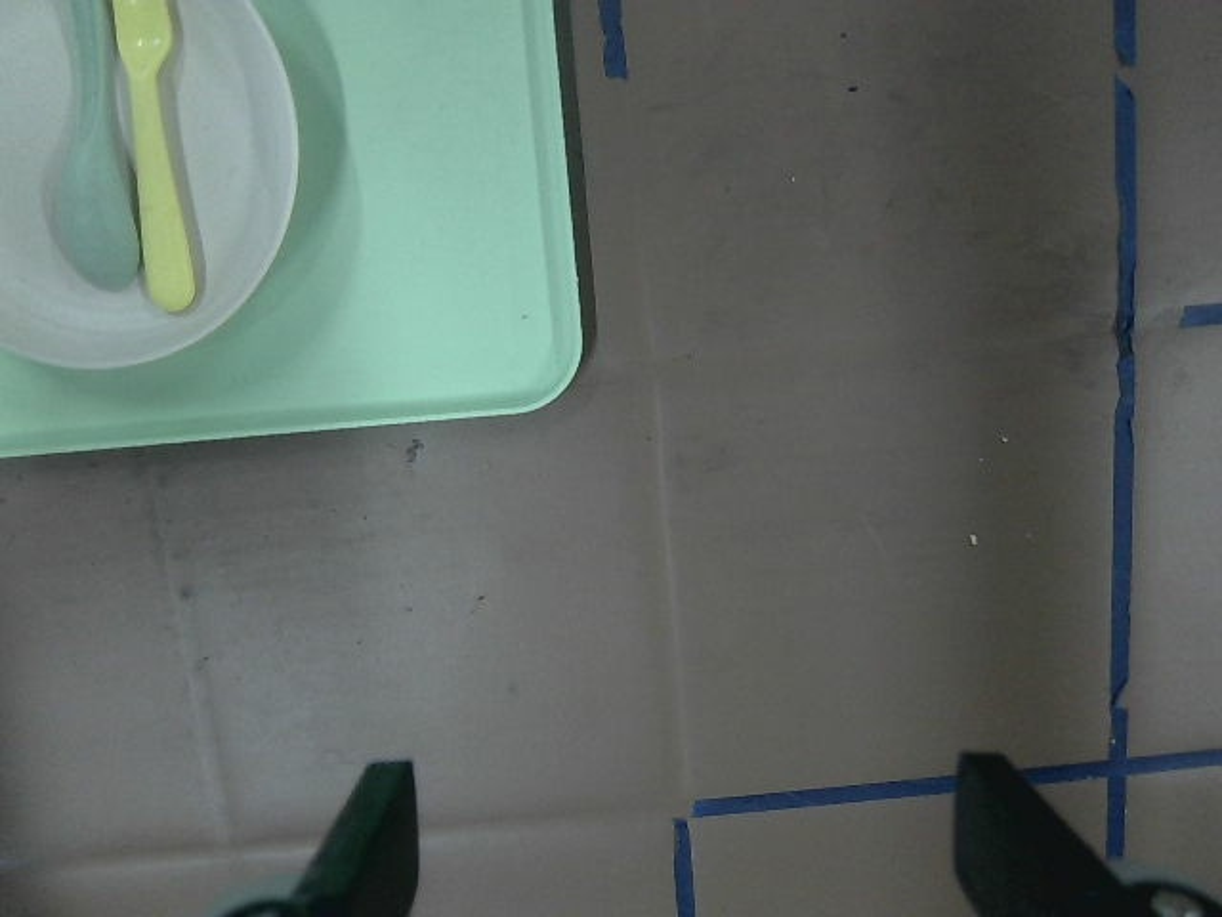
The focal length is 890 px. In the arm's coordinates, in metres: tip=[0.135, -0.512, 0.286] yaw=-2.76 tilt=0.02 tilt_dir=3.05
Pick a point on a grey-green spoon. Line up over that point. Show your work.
Grey-green spoon: at (96, 220)
Going straight down, the gripper lands at: (633, 511)
Error right in the picture ≈ -0.249 m
Error up in the picture ≈ 0.145 m
Picture right, in the arm's axes = (cos(yaw), sin(yaw)) = (cos(-2.76), sin(-2.76)) = (-0.928, -0.372)
Picture up, in the arm's axes = (-sin(yaw), cos(yaw)) = (0.372, -0.928)
Move = error right * picture right + error up * picture up = -0.249 * (-0.928, -0.372) + 0.145 * (0.372, -0.928) = (0.285, -0.042) m
New position = tip + move = (0.135, -0.512) + (0.285, -0.042) = (0.420, -0.554) m
Length of the move = sqrt(0.285^2 + (-0.042)^2) = 0.288 m
Lined up already (within 0.02 m)? 0.288 >= 0.02, so no
